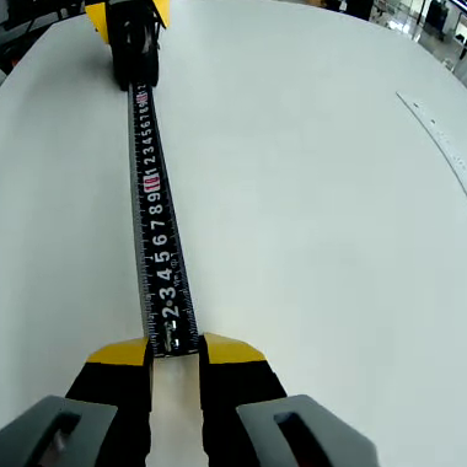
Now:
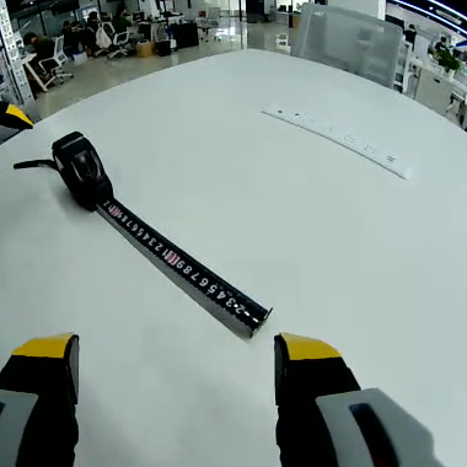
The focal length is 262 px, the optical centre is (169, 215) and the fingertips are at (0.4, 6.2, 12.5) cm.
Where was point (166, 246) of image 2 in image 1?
[157, 164]
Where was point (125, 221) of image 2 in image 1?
[142, 113]
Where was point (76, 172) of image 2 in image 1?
[128, 39]
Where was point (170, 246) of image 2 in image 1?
[160, 167]
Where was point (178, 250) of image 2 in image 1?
[165, 177]
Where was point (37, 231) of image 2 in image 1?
[67, 95]
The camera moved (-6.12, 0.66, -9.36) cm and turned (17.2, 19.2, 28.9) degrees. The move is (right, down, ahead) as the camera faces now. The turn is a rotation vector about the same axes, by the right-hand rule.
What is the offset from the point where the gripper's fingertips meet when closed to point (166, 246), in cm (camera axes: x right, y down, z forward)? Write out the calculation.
Same point in image 1: (157, 164)
Lens distortion: small
Corrected for the turn = (157, 164) rotated by (-17.2, -19.2, -28.9) degrees = (62, 276)
Shift in x = 62 − 166 = -104 px
Pixels from centre = 62 − 169 = -107 px
Depth = (focal length × move right − pixels from centre × move ahead) ÷ shift = (262 × (-6.12) − (-107) × (-9.36)) ÷ (-104) = (-1603.44 − 1001.52) ÷ (-104) = -2604.96 ÷ (-104) = 25.0 cm
Right of the camera = (x − centre x) × depth ÷ focal length = (166 − 169) × 25.0 ÷ 262 = -0.3 cm
Down from the camera = (y − centre y) × depth ÷ focal length = (246 − 215) × 25.0 ÷ 262 = 3.0 cm
Offset = (right, down, depth) − fingertips = (-0.3, 3.0, 25.0) − (0.4, 6.2, 12.5) = (-0.7, -3.2, 12.5) cm
Would closing now pinch that exact spot? no
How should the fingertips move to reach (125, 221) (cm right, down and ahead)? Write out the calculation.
Same point in image 1: (142, 113)
Lens distortion: small
Corrected for the turn = (142, 113) rotated by (-17.2, -19.2, -28.9) degrees = (23, 237)
Shift in x = 23 − 125 = -102 px
Pixels from centre = 23 − 169 = -146 px
Depth = (focal length × move right − pixels from centre × move ahead) ÷ shift = (262 × (-6.12) − (-146) × (-9.36)) ÷ (-102) = (-1603.44 − 1366.56) ÷ (-102) = -2970 ÷ (-102) = 29.1 cm
Right of the camera = (x − centre x) × depth ÷ focal length = (125 − 169) × 29.1 ÷ 262 = -4.9 cm
Down from the camera = (y − centre y) × depth ÷ focal length = (221 − 215) × 29.1 ÷ 262 = 0.7 cm
Offset = (right, down, depth) − fingertips = (-4.9, 0.7, 29.1) − (0.4, 6.2, 12.5) = (-5.3, -5.5, 16.6) cm
Would closing now pinch that exact spot? no
